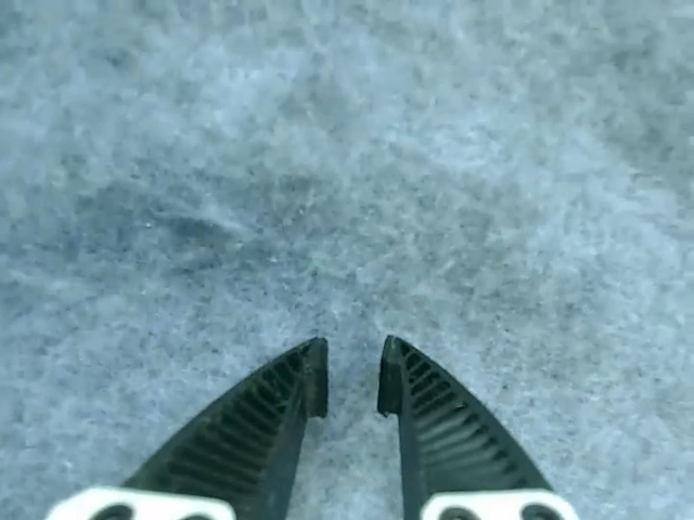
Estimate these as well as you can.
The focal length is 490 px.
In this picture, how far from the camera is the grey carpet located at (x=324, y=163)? About 121 mm.
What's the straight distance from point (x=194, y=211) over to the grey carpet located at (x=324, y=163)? About 33 mm.
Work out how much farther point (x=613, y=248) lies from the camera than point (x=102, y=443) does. About 21 mm.
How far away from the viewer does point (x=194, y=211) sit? About 115 mm.
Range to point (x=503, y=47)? About 133 mm.
